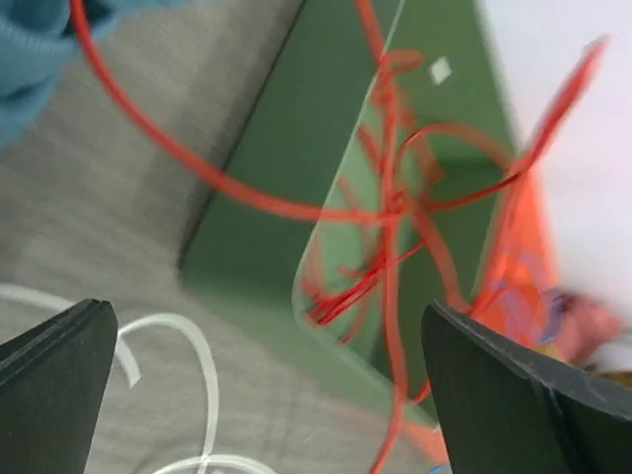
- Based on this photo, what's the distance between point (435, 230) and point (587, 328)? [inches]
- 18.1 inches.
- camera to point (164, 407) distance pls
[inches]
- 8.3 inches.
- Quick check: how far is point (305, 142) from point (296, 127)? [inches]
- 0.5 inches.
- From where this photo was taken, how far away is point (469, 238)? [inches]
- 14.3 inches.
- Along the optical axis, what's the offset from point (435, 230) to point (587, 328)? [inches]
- 13.7 inches.
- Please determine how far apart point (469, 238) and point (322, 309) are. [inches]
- 4.9 inches.
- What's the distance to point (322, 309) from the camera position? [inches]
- 11.7 inches.
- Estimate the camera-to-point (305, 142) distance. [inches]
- 8.3 inches.
